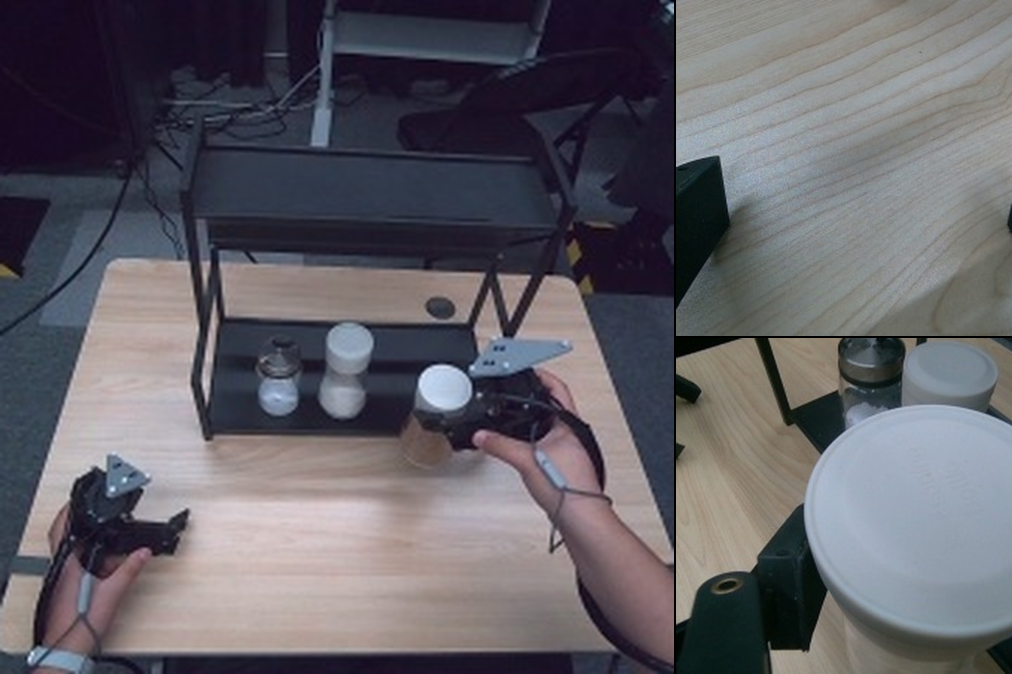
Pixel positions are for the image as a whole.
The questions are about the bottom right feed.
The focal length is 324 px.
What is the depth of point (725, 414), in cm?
37.3
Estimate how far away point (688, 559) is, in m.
0.271
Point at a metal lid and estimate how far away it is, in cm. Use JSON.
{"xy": [871, 368], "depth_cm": 24.2}
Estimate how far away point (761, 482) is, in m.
0.319
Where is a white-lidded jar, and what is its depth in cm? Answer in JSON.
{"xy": [948, 375], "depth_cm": 18.3}
